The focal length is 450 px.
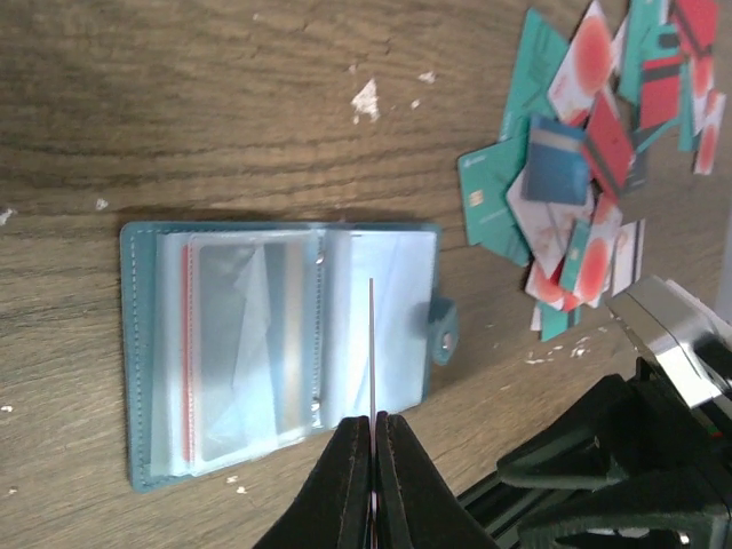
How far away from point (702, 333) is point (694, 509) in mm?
69

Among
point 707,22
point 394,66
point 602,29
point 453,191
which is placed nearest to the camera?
point 394,66

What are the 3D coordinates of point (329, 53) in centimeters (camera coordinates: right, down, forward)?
(-1.8, -9.8, 19.4)

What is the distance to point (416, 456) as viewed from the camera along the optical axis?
7.1 cm

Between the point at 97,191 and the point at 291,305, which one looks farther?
the point at 291,305

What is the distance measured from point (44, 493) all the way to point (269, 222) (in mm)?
126

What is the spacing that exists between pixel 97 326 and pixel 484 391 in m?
0.24

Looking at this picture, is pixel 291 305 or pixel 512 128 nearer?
pixel 291 305

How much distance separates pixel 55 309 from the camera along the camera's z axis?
14.8cm

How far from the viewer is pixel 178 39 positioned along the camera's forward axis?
0.516 feet

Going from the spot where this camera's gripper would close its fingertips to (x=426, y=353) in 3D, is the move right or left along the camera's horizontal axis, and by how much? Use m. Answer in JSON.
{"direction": "right", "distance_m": 0.030}

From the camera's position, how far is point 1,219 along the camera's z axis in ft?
0.45

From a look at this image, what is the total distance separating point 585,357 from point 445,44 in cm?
29.7

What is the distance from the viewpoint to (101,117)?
0.483 feet

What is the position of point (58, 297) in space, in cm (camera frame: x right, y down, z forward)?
(-10.4, 0.7, 14.8)

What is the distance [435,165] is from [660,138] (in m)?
0.30

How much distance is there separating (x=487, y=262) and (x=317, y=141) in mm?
143

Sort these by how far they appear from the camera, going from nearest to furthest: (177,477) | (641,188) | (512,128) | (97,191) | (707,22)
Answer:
(97,191)
(177,477)
(512,128)
(641,188)
(707,22)

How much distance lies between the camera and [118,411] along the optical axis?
0.17 m

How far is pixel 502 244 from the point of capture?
29.3 cm

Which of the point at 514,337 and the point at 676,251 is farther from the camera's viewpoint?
the point at 676,251

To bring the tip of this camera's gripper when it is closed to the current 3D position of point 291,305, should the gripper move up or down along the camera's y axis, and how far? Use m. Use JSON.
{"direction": "up", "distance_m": 0.023}

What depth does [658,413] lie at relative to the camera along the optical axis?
206mm

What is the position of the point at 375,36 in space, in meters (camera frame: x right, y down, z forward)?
(0.002, -0.113, 0.207)

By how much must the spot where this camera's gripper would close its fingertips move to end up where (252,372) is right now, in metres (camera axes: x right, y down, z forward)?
(-0.049, 0.004, 0.087)

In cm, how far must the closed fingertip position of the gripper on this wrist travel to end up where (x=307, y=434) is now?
12.5

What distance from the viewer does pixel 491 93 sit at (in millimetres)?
263
